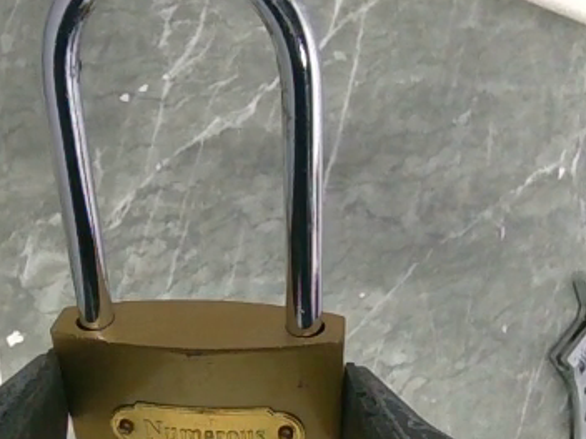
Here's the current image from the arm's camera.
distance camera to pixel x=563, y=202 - 54 centimeters
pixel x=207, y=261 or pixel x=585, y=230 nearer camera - pixel x=207, y=261
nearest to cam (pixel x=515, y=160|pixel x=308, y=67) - pixel x=308, y=67
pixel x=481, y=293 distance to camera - 49 centimeters
